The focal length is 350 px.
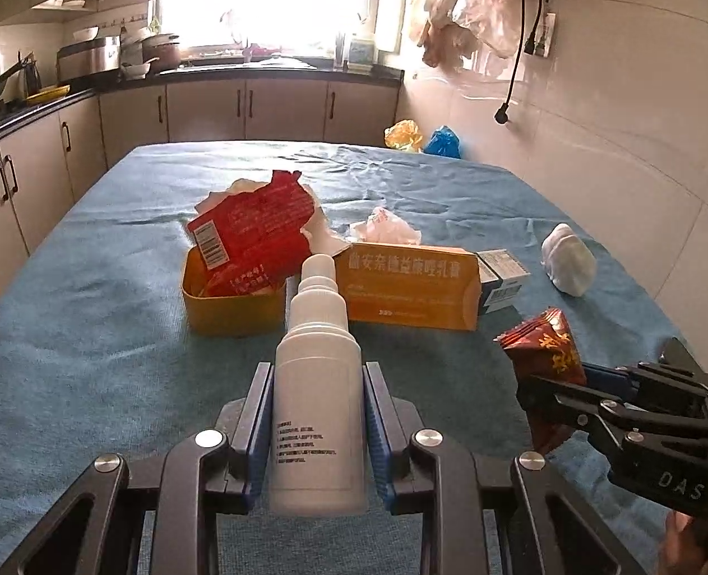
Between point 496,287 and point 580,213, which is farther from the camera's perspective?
point 580,213

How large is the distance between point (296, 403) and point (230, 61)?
6.651 ft

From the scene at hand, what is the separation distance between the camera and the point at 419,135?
1032mm

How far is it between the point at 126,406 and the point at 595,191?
0.753 metres

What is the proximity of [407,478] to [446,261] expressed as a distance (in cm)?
14.8

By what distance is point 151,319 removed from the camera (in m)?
0.194

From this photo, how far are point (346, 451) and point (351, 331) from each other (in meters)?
0.129

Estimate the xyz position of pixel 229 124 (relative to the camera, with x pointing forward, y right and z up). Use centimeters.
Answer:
(136.7, -55.2, 74.6)

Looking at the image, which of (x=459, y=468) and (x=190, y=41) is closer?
(x=459, y=468)

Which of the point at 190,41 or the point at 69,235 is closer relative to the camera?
the point at 69,235

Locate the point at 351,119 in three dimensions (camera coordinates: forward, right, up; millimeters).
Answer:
(1477, 1, 786)

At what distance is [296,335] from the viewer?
0.110 metres

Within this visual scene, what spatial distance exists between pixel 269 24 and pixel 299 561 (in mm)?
2239

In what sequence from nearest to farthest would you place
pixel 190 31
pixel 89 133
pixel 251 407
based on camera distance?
pixel 251 407
pixel 89 133
pixel 190 31

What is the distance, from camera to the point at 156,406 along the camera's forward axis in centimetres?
14.9

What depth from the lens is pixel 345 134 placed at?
4.984 feet

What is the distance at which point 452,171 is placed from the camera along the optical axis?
53.8 cm

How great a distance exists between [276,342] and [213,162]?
0.336m

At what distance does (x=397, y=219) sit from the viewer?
0.801 feet

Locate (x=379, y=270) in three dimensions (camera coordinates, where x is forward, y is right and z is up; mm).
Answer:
(201, 15, 10)

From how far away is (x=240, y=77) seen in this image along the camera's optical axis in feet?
4.121

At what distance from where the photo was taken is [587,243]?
418 millimetres

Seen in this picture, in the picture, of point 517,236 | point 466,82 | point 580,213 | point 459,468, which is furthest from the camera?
point 466,82
